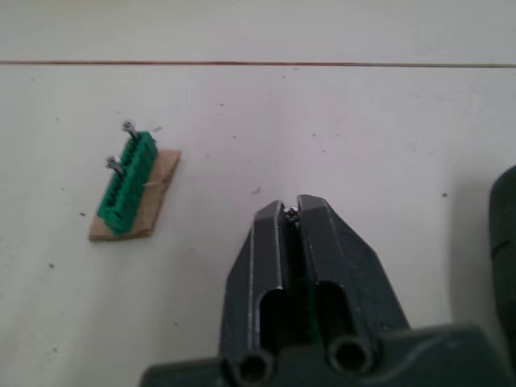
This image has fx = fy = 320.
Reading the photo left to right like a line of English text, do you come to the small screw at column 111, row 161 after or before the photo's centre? Before
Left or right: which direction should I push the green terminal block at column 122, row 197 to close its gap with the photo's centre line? Right
